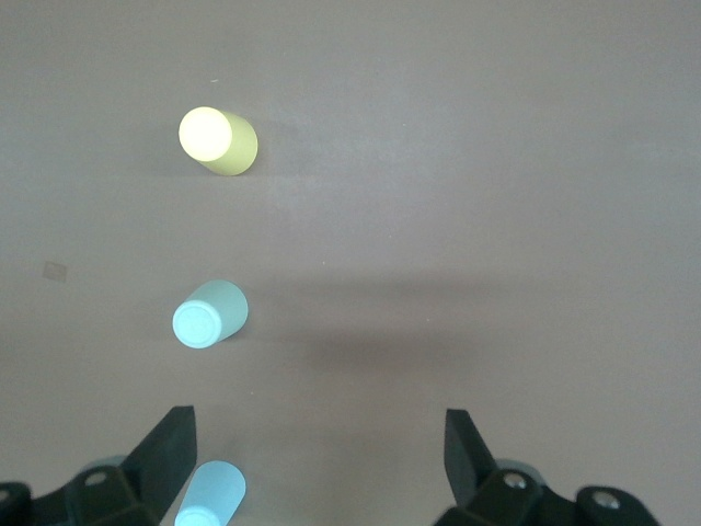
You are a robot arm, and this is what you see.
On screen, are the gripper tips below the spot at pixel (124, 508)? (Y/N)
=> N.
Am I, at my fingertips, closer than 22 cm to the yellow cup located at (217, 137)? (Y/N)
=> N
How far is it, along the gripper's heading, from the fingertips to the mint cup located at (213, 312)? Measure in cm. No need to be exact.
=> Around 31 cm to go.
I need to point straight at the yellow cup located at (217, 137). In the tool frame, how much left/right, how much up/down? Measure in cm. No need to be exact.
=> It's 13 cm left and 16 cm up.
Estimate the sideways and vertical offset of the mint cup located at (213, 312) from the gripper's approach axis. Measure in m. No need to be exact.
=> It's 0.14 m left and 0.03 m down.
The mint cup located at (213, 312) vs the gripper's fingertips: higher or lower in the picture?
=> In the picture, the mint cup located at (213, 312) appears higher than the gripper's fingertips.
